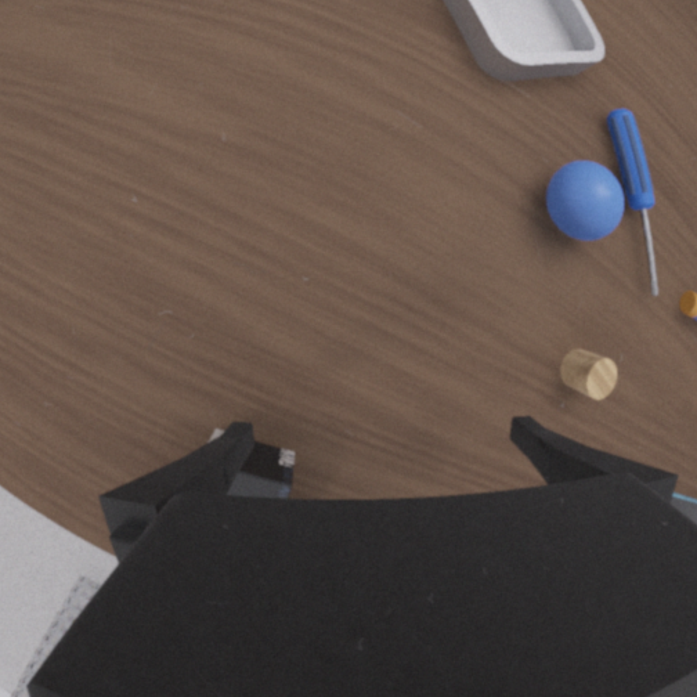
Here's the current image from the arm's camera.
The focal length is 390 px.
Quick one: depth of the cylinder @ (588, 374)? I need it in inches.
7.1 inches
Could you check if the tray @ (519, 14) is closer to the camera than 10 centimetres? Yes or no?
no
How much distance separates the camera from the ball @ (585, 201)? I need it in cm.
15.0 centimetres
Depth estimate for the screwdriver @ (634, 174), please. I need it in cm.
17.2 centimetres
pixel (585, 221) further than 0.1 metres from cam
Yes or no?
yes
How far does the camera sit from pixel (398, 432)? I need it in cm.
20.4 centimetres
